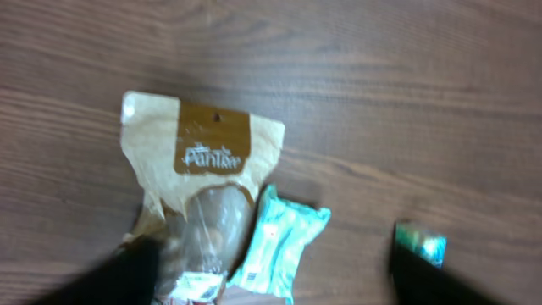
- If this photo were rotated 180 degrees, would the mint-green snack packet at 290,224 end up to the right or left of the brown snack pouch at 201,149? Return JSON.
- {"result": "left"}
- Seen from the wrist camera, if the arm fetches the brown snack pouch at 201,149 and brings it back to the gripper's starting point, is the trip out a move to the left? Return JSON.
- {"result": "yes"}
